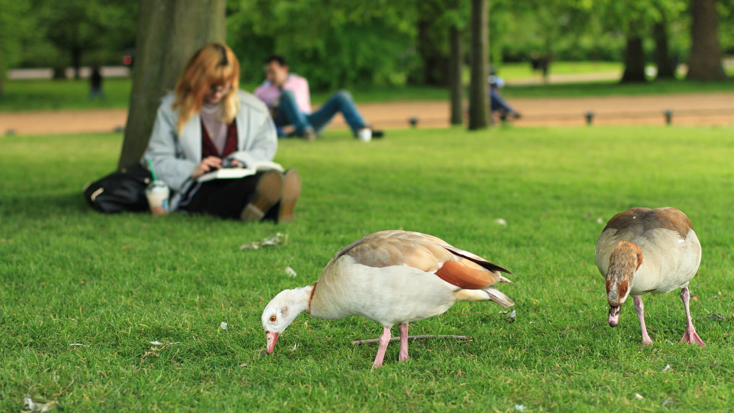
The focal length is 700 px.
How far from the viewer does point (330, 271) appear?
3.65m

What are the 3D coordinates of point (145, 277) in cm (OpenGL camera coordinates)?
(-167, -53, -524)

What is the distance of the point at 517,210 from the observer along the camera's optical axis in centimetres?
773

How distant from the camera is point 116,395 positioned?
335cm

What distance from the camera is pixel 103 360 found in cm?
378

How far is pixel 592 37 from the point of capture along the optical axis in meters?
46.2

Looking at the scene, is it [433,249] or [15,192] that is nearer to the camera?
[433,249]

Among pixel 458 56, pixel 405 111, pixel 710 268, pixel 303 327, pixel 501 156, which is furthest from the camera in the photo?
pixel 405 111

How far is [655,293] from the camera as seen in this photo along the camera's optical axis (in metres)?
4.00

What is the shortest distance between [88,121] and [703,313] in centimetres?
2587

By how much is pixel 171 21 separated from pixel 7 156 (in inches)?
254

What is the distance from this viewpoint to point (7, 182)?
9.81 meters

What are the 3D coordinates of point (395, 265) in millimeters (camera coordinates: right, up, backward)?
(143, -294, -3490)

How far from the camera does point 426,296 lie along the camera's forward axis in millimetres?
3506

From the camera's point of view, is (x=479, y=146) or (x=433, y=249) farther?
(x=479, y=146)

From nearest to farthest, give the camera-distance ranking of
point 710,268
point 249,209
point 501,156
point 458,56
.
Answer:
point 710,268 < point 249,209 < point 501,156 < point 458,56

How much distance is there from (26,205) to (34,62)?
73959mm

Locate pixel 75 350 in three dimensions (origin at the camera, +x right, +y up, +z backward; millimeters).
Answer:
(-1624, -805, -3889)

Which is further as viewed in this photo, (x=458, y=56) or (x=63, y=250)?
(x=458, y=56)

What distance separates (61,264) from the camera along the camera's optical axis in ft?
18.4

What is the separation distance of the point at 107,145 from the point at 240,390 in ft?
44.1

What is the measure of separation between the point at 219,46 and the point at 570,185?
4.97 meters

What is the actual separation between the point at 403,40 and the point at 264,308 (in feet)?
119
